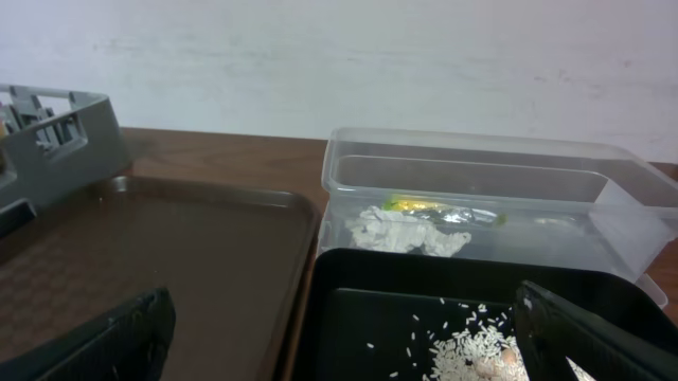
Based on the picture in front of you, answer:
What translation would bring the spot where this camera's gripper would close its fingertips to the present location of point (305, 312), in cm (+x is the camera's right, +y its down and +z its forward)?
(-2.3, 6.1, 17.0)

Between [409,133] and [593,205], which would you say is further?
[409,133]

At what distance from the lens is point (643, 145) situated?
0.580 metres

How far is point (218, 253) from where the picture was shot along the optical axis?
35.2 centimetres

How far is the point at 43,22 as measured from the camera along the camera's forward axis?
0.556m

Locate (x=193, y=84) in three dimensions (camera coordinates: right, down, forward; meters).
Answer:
(-0.245, -0.180, 0.589)

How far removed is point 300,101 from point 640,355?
1.870 ft

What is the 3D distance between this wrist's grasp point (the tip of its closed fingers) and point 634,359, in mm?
63

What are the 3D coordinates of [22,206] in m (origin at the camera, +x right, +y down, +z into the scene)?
(-0.335, 0.019, 0.364)

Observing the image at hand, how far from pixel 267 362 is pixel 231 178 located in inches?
11.65

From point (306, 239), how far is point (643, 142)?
0.604m

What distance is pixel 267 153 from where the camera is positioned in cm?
56.3

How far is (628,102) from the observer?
54.6 centimetres

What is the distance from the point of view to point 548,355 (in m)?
0.081

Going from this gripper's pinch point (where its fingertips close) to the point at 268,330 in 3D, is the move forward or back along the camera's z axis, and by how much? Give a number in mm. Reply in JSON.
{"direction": "forward", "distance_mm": 182}

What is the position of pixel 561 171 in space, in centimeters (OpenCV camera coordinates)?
(25.8, -1.9, 39.0)

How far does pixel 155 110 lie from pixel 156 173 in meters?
0.186

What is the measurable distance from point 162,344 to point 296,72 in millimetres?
530

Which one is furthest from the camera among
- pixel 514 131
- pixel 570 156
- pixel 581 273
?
pixel 514 131

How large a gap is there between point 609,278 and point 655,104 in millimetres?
434

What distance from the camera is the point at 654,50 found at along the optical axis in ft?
1.659

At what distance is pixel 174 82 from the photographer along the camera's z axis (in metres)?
0.589

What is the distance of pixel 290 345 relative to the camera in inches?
10.43

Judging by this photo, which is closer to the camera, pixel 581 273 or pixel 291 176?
pixel 581 273

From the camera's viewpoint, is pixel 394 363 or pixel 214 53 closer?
pixel 394 363

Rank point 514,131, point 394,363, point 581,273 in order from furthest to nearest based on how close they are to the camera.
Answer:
point 514,131
point 581,273
point 394,363

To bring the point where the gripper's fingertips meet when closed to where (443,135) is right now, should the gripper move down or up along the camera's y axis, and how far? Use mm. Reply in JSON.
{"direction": "up", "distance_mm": 95}
